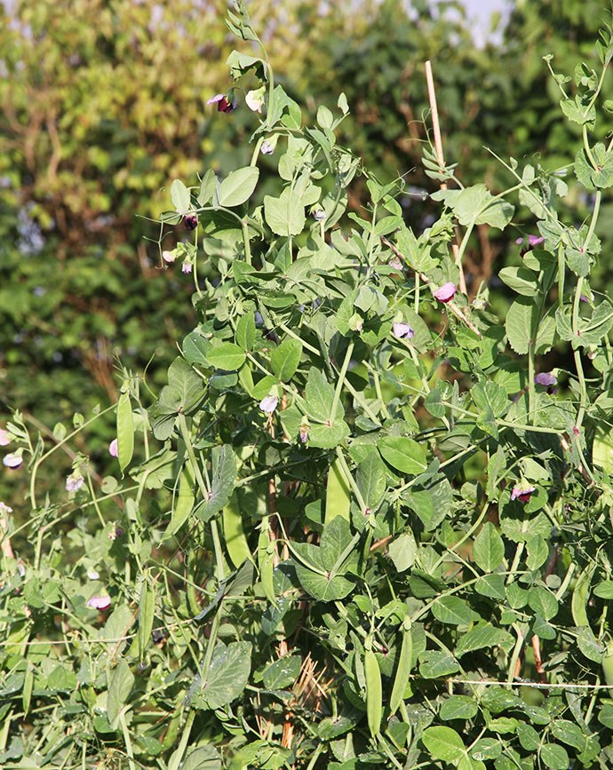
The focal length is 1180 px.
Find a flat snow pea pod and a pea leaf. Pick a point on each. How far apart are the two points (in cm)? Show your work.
Flat snow pea pod: at (402, 668), depth ~ 86.9 cm
Pea leaf: at (226, 673), depth ~ 91.1 cm
Gap across the image ~ 13.3 cm
Depth gap = 91.1 - 86.9 = 4.2 cm
Total distance = sqrt(gap across the image**2 + depth gap**2) = sqrt(13.3**2 + 4.2**2) = 13.9 cm
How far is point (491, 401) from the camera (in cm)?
89.3
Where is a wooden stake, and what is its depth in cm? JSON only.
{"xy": [440, 158], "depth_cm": 101.9}
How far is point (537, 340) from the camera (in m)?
0.958
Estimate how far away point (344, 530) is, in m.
0.874
